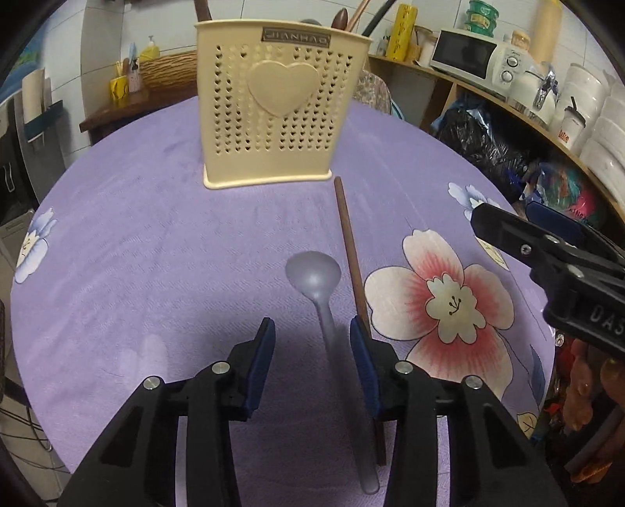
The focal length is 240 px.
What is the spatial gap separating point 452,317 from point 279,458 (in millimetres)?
152

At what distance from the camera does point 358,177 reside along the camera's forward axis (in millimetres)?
257

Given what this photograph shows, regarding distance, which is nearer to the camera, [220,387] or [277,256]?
[220,387]

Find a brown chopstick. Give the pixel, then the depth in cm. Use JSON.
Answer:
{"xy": [350, 242], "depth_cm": 18.5}

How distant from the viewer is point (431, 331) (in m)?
0.15

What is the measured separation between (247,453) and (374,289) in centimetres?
13.0

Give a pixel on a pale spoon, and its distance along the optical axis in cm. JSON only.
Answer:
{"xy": [316, 281], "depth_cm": 15.9}

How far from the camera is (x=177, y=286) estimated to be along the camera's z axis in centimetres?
13.6

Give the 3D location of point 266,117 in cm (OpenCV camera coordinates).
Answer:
(-3.8, -11.8, 16.8)

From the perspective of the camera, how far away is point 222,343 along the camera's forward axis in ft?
0.40

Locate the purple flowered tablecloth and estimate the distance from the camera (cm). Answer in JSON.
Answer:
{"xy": [156, 254], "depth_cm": 14.8}

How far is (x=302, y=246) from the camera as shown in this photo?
176mm

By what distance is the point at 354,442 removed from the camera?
97mm

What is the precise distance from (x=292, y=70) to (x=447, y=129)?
73.9cm

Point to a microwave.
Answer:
(469, 59)

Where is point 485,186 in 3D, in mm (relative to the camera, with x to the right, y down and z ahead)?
(327, -144, 352)

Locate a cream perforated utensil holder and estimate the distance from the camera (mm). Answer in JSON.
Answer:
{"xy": [281, 105], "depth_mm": 162}

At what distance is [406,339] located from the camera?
0.465 feet

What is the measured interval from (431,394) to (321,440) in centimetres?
6.8

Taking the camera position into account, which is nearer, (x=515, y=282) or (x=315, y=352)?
(x=315, y=352)

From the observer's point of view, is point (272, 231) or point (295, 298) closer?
point (295, 298)

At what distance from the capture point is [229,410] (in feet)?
0.21
